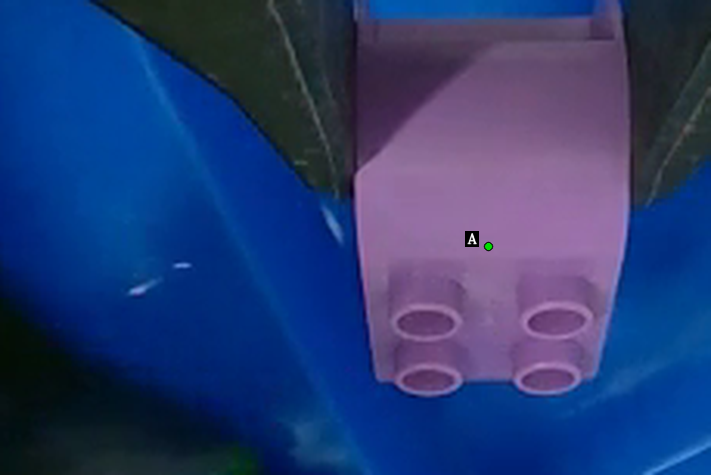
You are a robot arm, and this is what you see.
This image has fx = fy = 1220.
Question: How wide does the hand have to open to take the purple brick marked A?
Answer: 3.1 centimeters or so.

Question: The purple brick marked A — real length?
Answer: That's around 4.7 centimeters.

